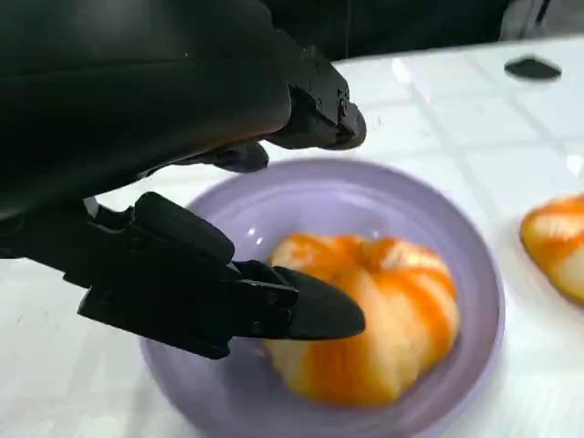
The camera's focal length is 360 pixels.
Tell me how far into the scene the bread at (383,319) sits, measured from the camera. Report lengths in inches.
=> 5.9
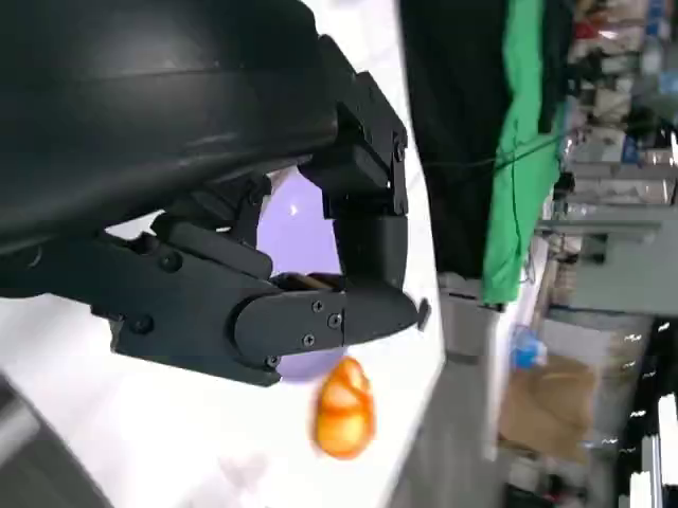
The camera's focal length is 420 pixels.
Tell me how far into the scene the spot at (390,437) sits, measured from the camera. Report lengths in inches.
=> 24.9
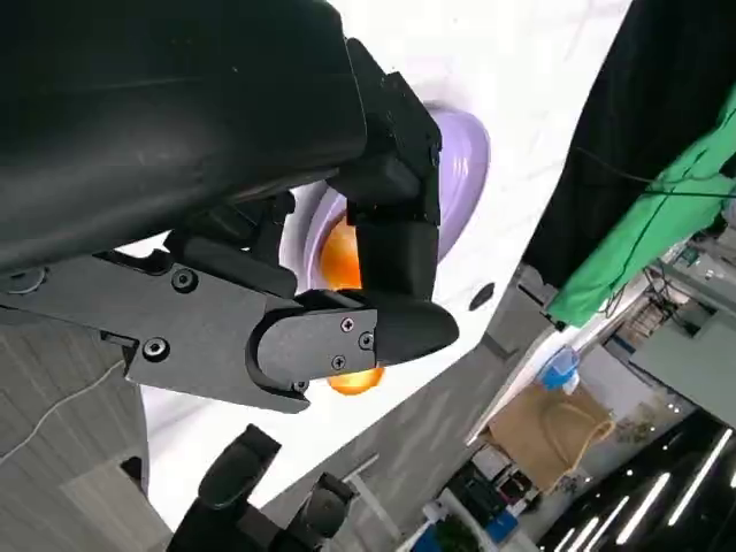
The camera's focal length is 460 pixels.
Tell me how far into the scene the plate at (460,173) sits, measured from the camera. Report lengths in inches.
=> 15.9
